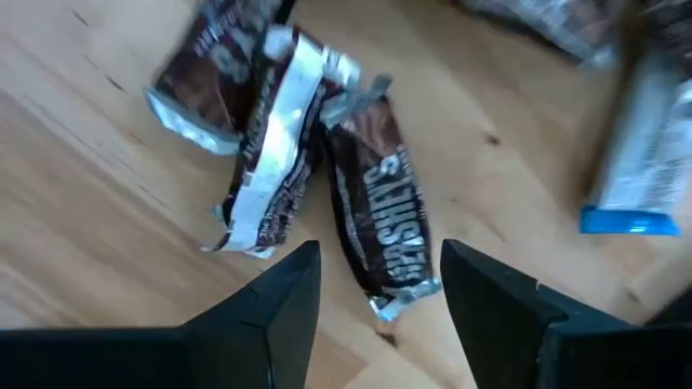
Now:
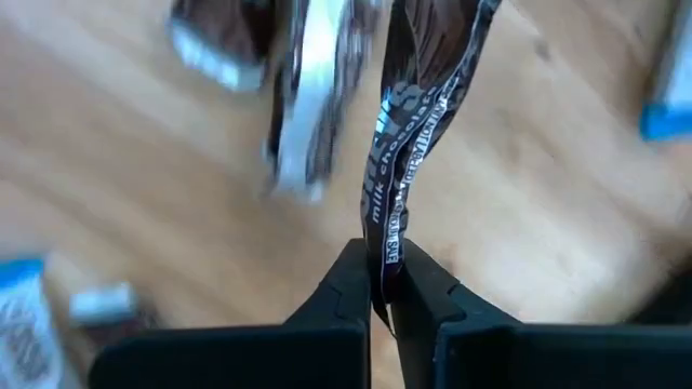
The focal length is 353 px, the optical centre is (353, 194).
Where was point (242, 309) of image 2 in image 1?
hidden
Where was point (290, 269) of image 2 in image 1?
hidden
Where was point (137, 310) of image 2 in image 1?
hidden
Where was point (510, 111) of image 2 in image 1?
[461, 194]
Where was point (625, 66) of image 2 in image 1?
[568, 165]
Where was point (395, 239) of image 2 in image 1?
moved
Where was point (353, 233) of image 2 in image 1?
hidden
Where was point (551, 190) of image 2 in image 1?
hidden
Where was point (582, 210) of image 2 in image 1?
hidden
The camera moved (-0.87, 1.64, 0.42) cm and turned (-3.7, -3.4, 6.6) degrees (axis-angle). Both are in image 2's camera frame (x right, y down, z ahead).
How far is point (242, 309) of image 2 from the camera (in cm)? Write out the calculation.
Match in image 1: hidden, so can't triangulate
Depth by eye ≈ 14.3 cm
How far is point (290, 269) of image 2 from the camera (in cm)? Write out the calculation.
Match in image 1: hidden, so can't triangulate
Depth by eye ≈ 13.9 cm
